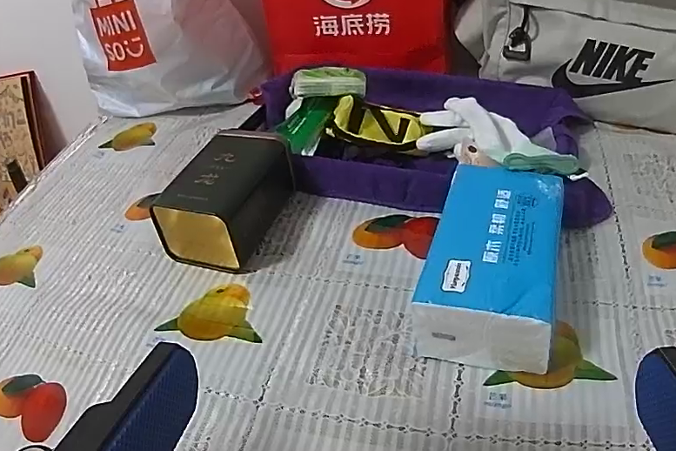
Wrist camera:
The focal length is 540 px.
Would the tissue pack turn out too wide for fingers spreading to 35 mm? Format: JSON
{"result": true}
quick one: does the tissue pack move right or left to get to the tin @ (224, 206)? Format: JSON
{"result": "left"}
